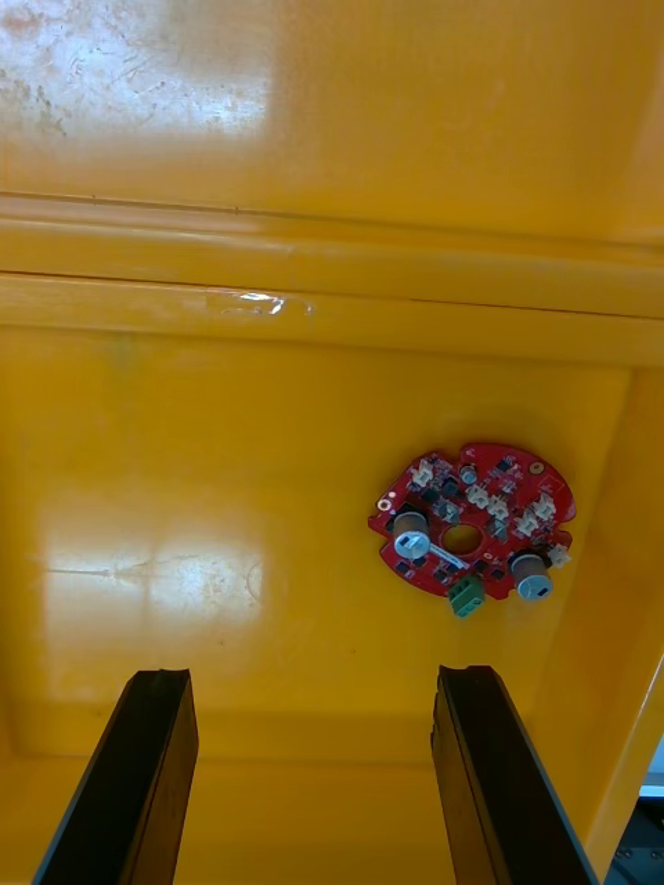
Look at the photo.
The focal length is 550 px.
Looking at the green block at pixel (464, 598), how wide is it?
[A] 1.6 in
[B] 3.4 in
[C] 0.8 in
[C]
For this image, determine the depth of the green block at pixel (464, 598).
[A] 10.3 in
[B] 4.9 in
[A]
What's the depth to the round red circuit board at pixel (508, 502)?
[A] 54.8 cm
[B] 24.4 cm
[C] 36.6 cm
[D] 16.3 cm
[B]
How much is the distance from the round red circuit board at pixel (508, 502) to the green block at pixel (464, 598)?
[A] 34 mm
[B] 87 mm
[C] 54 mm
[C]
